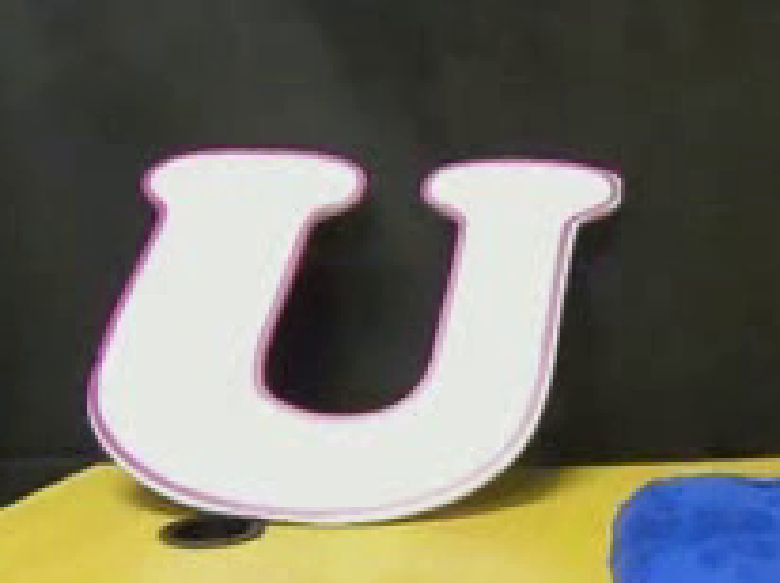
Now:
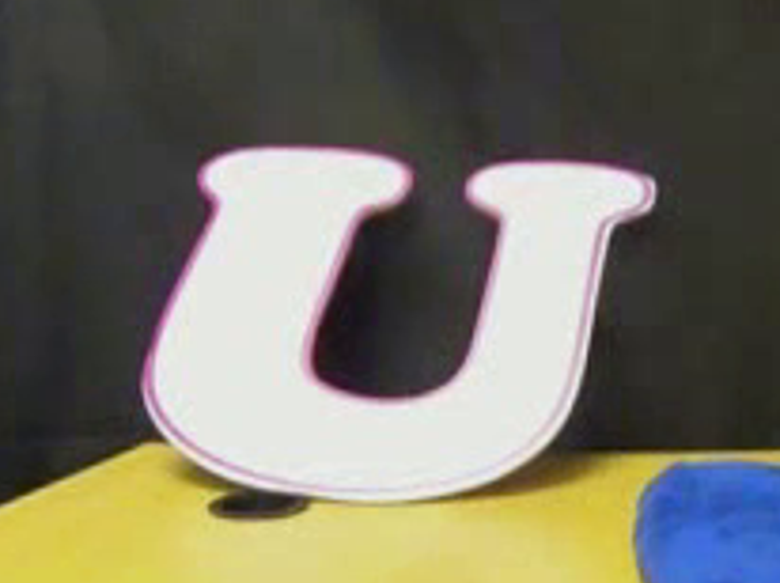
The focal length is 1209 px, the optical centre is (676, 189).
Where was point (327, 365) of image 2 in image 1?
[281, 380]
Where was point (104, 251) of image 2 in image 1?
[47, 263]
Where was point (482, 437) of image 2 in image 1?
[445, 453]
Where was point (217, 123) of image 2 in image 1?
[163, 126]
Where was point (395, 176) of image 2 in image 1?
[349, 178]
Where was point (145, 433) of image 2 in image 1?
[94, 455]
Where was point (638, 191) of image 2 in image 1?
[602, 189]
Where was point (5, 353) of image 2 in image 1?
out of view
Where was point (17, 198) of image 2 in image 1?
out of view
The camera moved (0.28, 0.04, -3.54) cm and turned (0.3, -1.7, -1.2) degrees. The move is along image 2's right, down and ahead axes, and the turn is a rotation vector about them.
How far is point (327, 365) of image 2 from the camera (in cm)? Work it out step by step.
Same point in image 1: (281, 380)
Lens distortion: too large to triangulate
Estimated depth ≈ 75.0 cm
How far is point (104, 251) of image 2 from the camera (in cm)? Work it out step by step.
Same point in image 1: (47, 263)
Lens distortion: too large to triangulate
Estimated depth ≈ 74.1 cm
